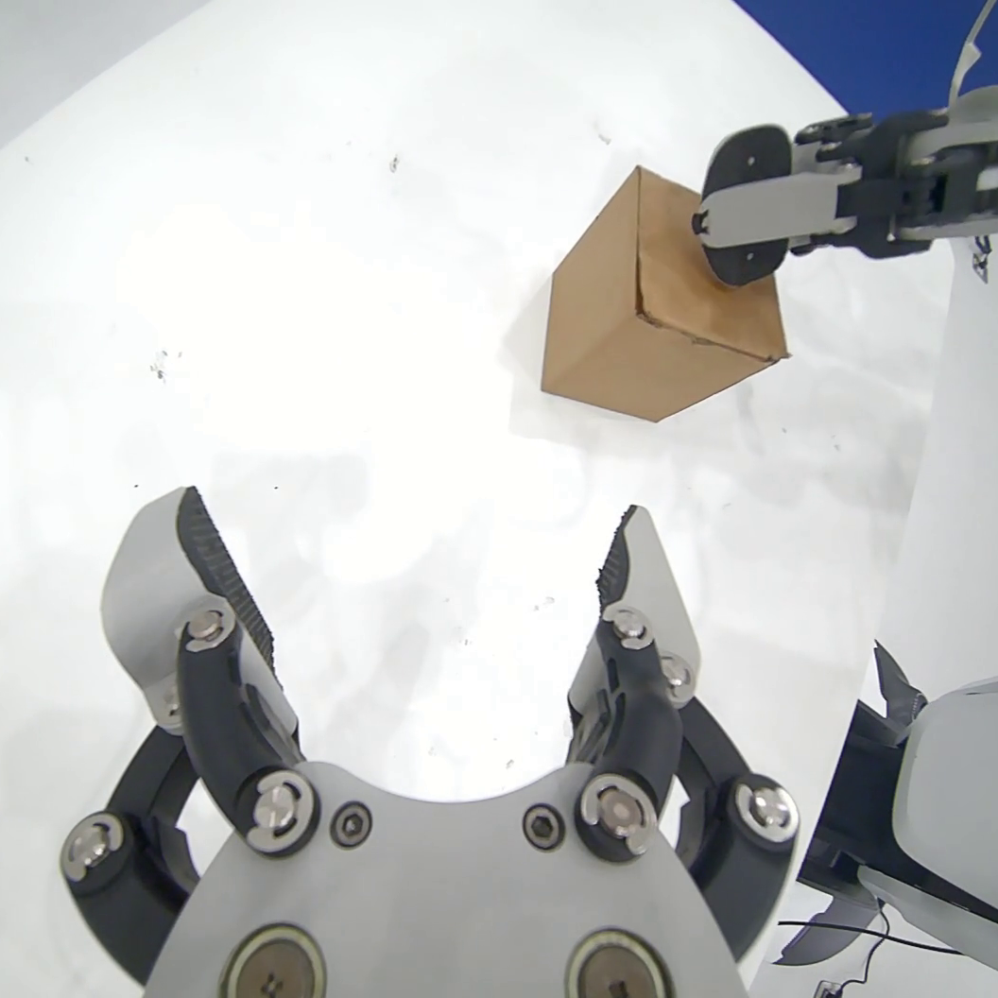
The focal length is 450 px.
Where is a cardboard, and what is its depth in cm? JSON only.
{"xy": [645, 334], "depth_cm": 19.6}
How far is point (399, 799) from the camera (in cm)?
6.1
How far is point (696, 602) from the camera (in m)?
0.267
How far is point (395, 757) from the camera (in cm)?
20.6
